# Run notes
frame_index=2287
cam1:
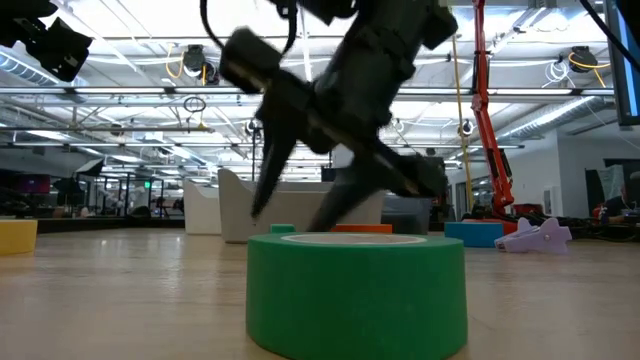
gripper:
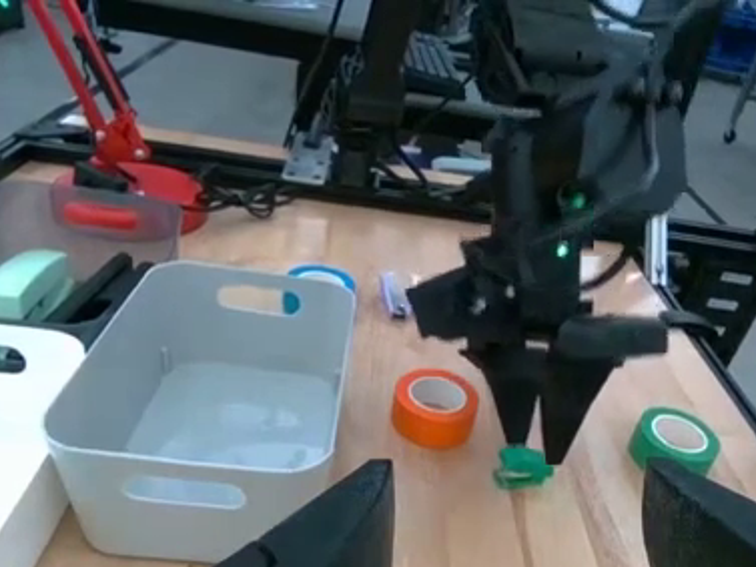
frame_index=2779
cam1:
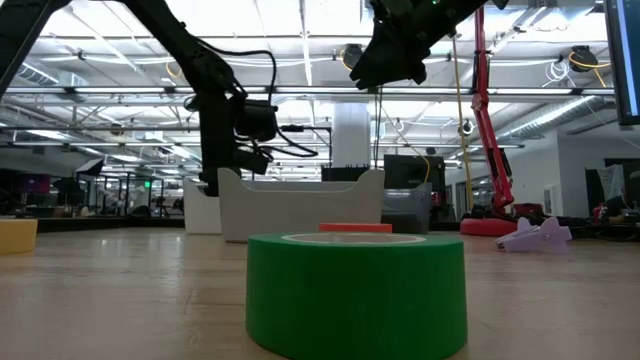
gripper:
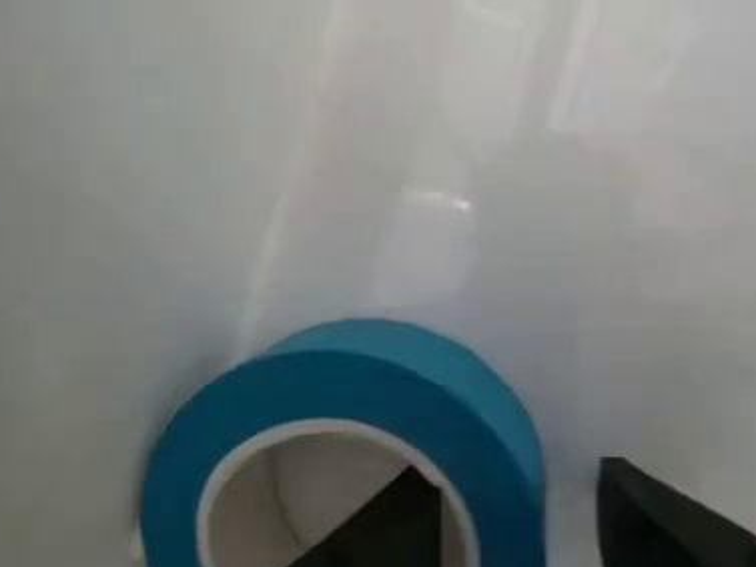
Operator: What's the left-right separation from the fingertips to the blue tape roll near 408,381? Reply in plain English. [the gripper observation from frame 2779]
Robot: 16 millimeters left to line up with the blue tape roll near 408,381.
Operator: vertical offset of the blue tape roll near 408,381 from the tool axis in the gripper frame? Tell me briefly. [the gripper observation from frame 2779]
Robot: Target offset 23 millimeters up.
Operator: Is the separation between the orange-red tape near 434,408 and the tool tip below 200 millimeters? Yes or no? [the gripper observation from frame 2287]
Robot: no
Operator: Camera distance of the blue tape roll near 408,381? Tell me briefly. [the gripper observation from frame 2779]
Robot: About 89 millimeters.
